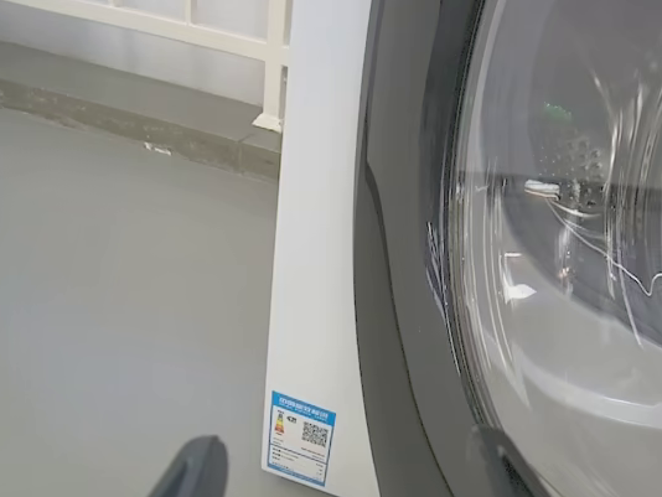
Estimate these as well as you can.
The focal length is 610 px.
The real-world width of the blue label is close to 2.5 inches.
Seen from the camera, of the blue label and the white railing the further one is the white railing.
